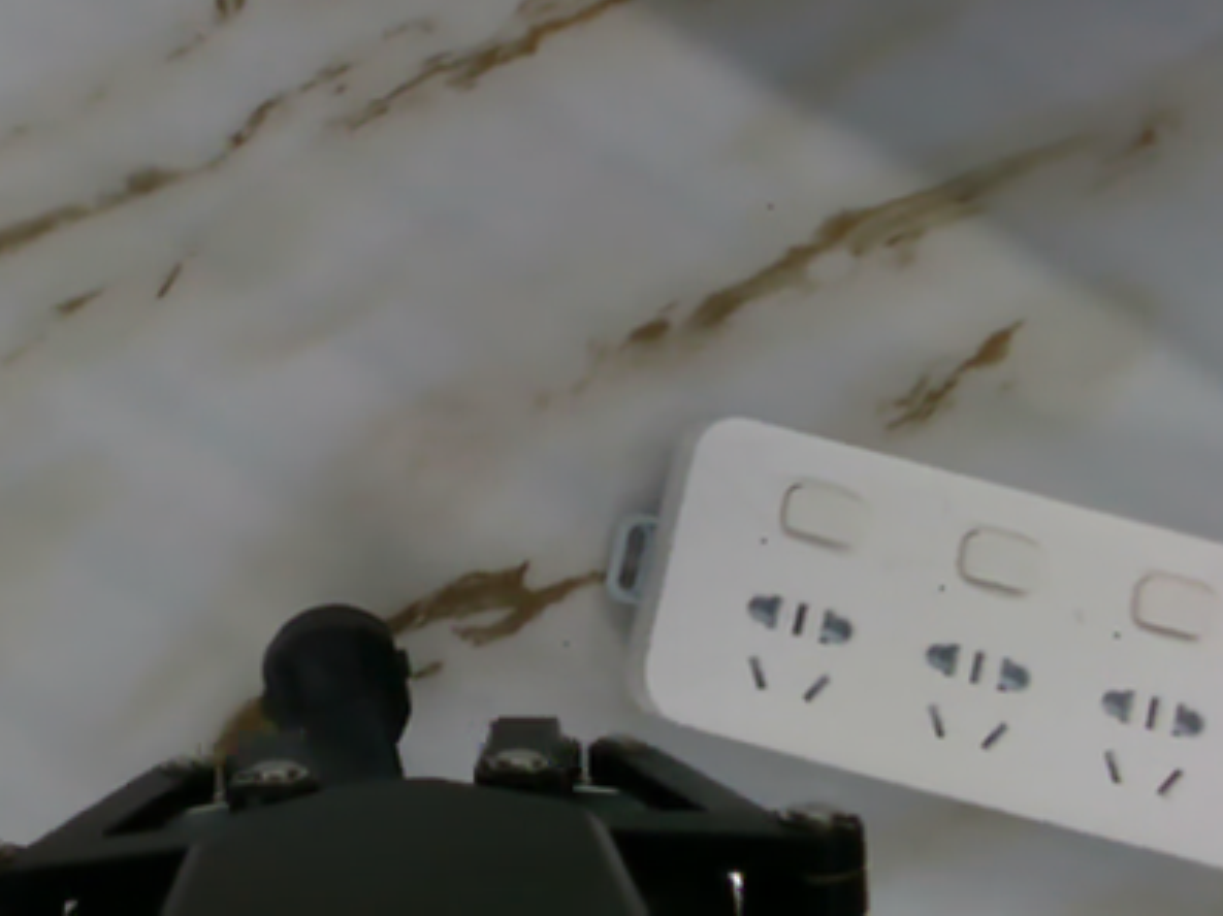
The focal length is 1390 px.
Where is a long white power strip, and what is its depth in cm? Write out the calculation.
Position in the image: (1097, 673)
Endpoints: (998, 809), (1077, 510)
Apparent size = sqrt((1077 - 998)^2 + (809 - 510)^2) = 309 px
Actual size ≈ 7.1 cm
Depth = focal length * actual size / apparent size = 1390 * 7.1 / 309 = 31.9 cm
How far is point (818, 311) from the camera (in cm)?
36.4
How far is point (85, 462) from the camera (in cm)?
35.2
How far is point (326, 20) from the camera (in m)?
0.372
